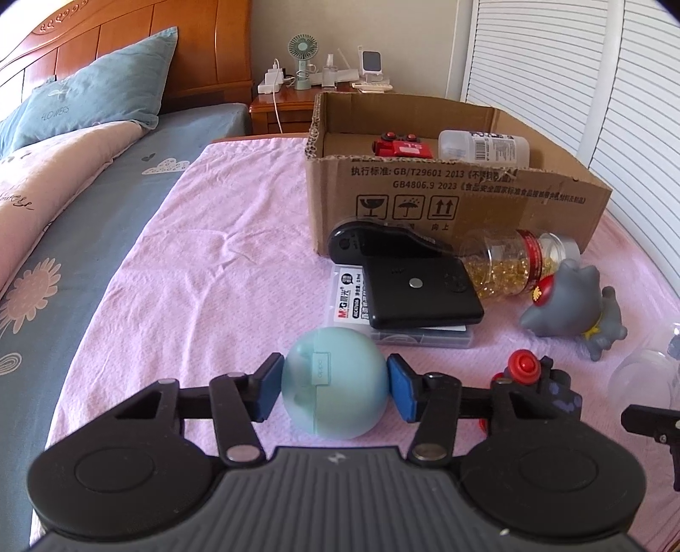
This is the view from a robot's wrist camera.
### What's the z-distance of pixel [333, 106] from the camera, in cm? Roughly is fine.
About 36 cm

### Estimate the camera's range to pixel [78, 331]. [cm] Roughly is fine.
About 27 cm

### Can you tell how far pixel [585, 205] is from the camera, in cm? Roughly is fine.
About 19 cm

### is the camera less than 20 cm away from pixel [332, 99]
No

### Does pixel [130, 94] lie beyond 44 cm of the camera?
Yes

